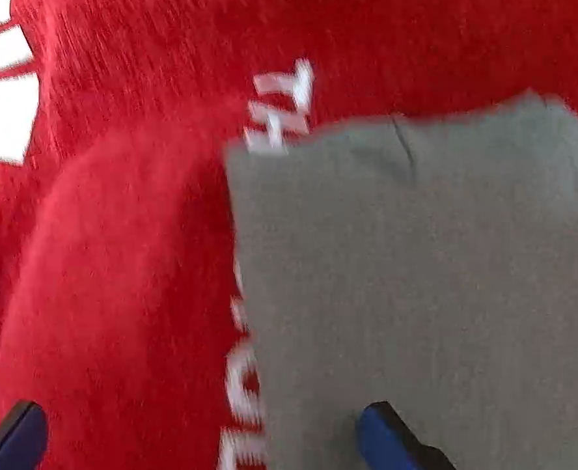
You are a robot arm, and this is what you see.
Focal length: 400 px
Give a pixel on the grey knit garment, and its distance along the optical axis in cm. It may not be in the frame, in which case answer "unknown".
(459, 303), 14.1 centimetres
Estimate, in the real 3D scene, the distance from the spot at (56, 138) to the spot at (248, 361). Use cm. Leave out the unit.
19.5
